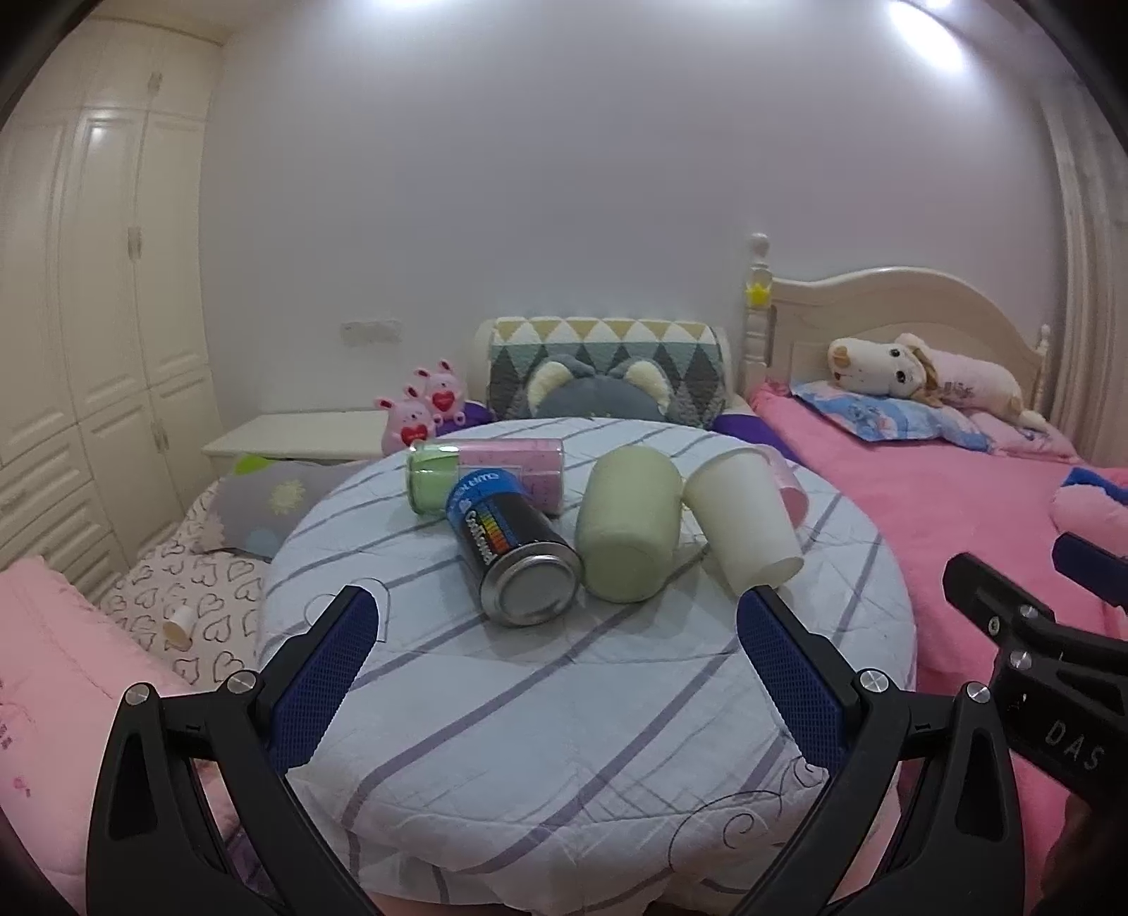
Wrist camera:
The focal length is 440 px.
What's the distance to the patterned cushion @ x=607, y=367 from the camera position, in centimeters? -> roughly 114.3 centimeters
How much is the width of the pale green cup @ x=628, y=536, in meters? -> roughly 0.068 meters
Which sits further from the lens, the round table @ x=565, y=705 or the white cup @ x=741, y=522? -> the white cup
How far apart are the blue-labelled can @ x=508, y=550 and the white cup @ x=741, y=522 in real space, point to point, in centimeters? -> roughly 15.4 centimeters
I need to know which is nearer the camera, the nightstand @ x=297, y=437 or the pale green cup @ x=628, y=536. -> the pale green cup
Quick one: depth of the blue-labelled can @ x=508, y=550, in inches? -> roughly 9.2 inches
